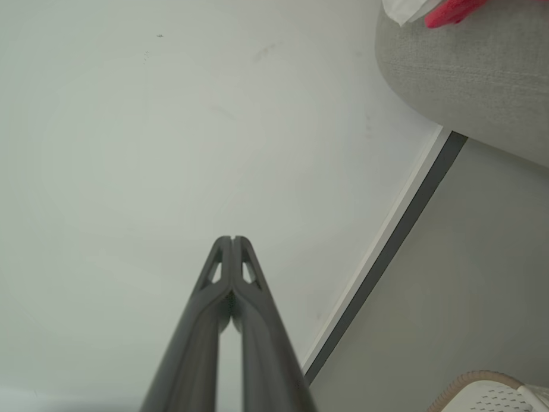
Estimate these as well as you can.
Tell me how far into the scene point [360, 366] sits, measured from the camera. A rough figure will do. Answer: 29 in.
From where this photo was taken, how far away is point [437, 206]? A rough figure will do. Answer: 26 in.
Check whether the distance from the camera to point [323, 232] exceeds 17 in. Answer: Yep.
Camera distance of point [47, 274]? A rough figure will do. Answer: 22 in.
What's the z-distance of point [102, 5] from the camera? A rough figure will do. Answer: 16 in.
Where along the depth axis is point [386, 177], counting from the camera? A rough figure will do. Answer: 24 in.
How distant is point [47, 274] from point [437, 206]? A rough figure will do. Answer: 34 in.
